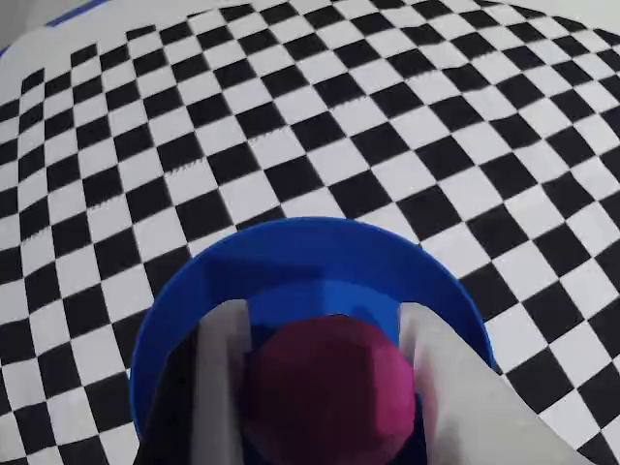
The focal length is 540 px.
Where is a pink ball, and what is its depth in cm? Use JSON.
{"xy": [327, 397], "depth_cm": 8.8}
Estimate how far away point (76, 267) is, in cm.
20.1
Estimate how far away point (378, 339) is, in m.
0.097
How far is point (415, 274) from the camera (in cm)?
16.8
